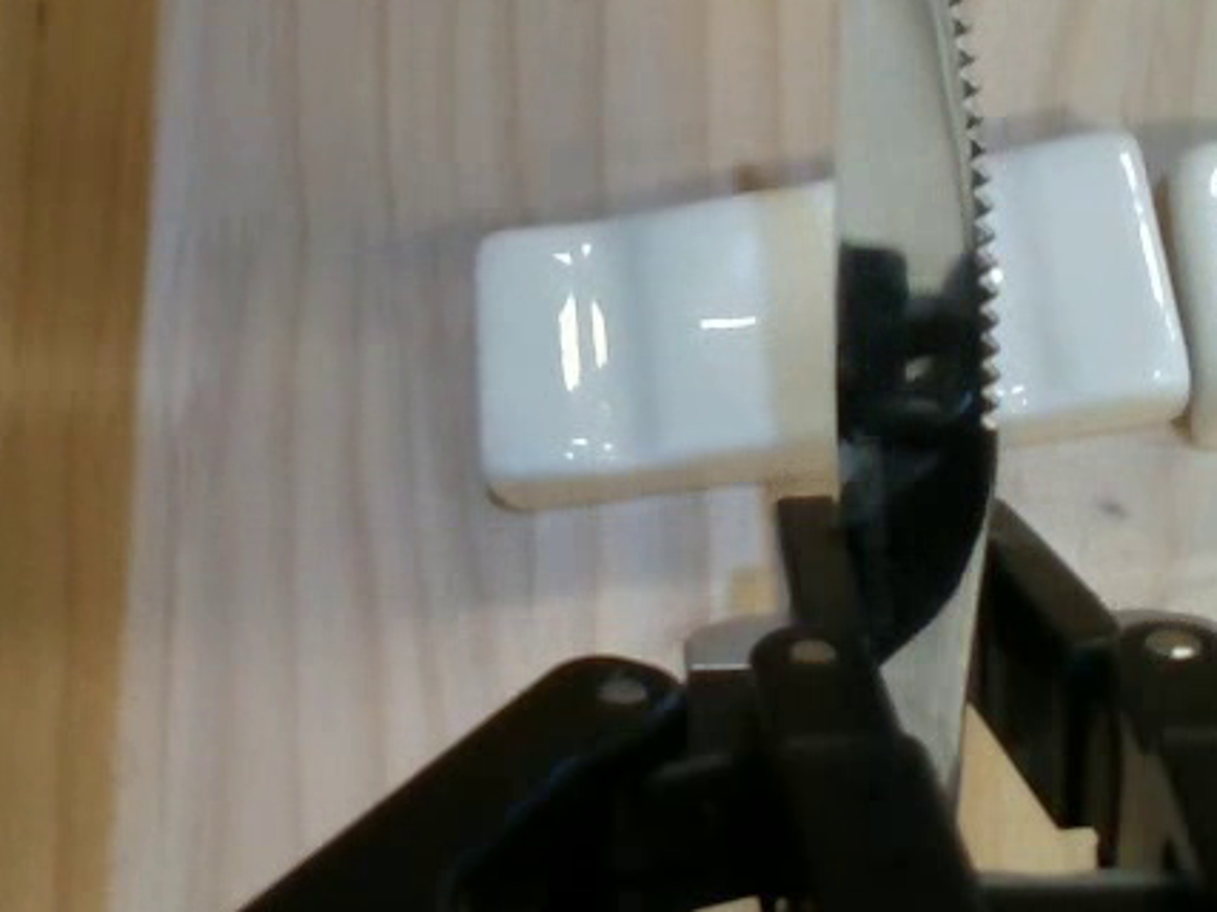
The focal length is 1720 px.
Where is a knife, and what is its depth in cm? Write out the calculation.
Position in the image: (916, 272)
Edge pixels: (839, 265), (993, 265)
Apparent span = 993 - 839 = 154 px
True span ≈ 1.5 cm
Depth = focal length * true span / apparent span = 1720 * 1.5 / 154 = 16.8 cm
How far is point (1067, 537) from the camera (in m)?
0.272
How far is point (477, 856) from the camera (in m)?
0.112
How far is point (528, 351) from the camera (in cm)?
28.2
